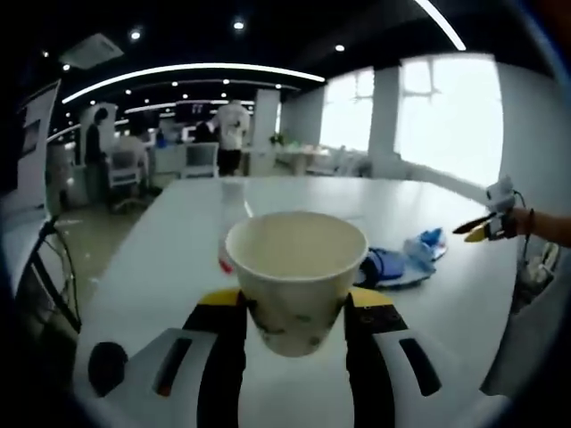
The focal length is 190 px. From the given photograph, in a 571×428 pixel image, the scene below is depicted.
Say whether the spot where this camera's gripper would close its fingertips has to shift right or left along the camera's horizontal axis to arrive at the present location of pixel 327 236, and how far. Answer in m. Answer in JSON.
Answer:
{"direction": "right", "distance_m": 0.025}

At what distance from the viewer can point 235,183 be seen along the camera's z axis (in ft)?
0.638

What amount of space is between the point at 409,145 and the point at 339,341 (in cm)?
298.3

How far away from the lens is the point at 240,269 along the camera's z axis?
7.8 centimetres

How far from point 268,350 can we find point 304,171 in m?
3.574

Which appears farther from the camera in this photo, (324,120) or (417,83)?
(324,120)

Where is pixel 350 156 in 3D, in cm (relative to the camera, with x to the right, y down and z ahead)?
(79.2, -72.3, 246.2)

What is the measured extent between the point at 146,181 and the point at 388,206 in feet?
12.027

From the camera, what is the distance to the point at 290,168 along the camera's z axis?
4010 mm

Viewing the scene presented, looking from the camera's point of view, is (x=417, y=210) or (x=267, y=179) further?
(x=267, y=179)

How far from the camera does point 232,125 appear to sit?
2385mm

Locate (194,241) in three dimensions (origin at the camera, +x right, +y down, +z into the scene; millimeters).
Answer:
(-223, 73, 383)

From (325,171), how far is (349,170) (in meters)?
0.513

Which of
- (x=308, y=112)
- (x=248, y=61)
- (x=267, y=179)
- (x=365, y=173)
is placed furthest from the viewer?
(x=308, y=112)

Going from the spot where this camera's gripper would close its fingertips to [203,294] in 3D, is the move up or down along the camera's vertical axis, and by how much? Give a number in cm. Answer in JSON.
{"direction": "down", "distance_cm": 8.1}

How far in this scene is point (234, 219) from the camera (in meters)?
0.204

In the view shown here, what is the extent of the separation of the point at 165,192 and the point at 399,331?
878 millimetres

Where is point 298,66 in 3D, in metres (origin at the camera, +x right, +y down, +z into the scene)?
(0.132, -3.297, 3.476)

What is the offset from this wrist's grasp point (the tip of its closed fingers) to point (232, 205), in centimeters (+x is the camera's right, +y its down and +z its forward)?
(-6.4, -5.4, 7.7)

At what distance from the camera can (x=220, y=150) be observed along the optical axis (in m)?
2.413

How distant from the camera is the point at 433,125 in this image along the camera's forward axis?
1.913m

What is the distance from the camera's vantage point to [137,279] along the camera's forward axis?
9.13 inches

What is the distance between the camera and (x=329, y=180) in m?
1.132

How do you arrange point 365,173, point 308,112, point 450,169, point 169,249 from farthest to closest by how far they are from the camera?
point 308,112
point 365,173
point 450,169
point 169,249

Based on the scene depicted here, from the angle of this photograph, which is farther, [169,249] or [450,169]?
[450,169]

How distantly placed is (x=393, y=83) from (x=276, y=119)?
4.072 metres

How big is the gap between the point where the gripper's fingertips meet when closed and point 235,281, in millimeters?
199
